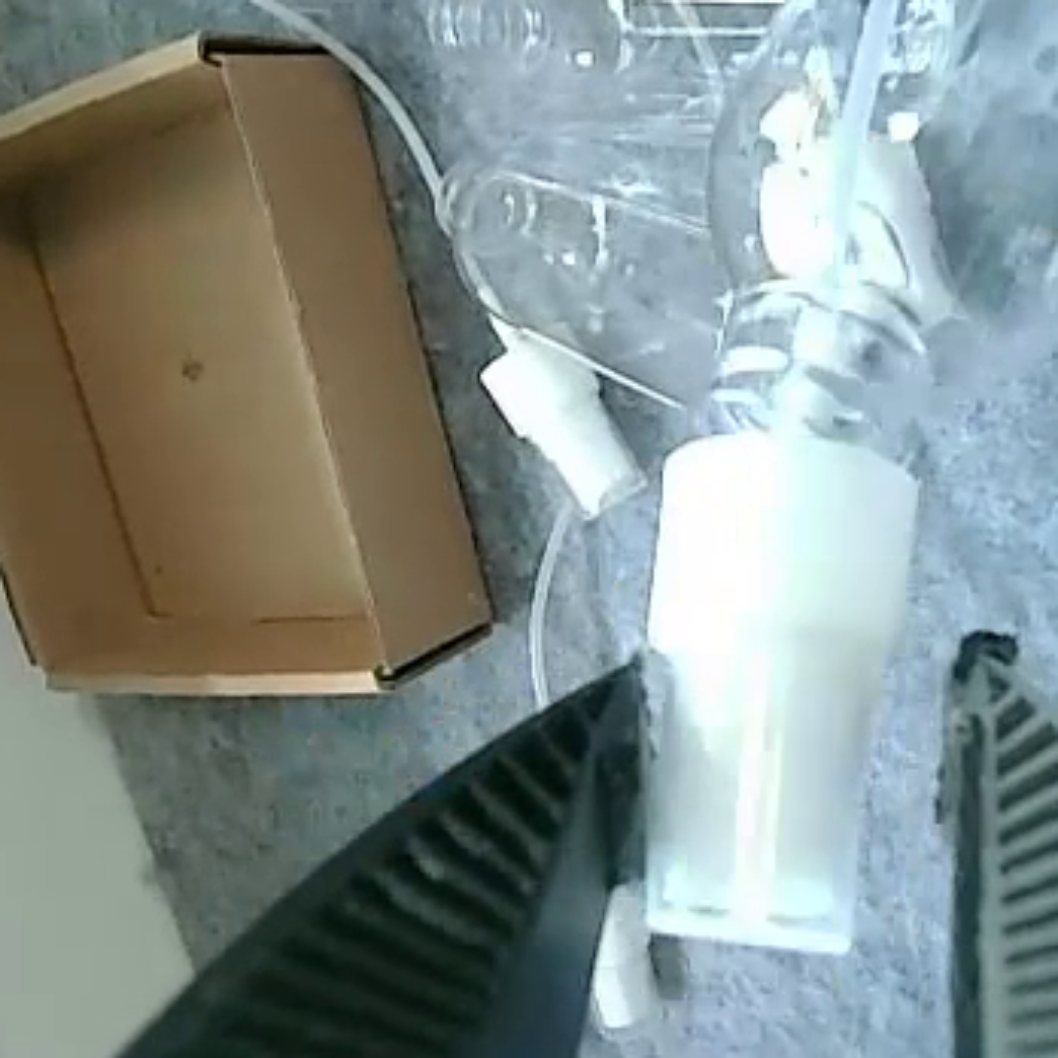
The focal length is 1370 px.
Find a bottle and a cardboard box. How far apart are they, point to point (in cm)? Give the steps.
Bottle: at (962, 98), depth ≈ 13.1 cm
Cardboard box: at (150, 278), depth ≈ 40.1 cm
Difference in the image plane ≈ 18.3 cm
Depth difference = 40.1 − 13.1 = 27.0 cm
Total distance = √(difference in the image plane² + depth difference²) = √(18.3² + 27.0²) = 32.6 cm
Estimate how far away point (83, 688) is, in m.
0.410
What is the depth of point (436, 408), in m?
0.344
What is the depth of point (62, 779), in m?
0.480
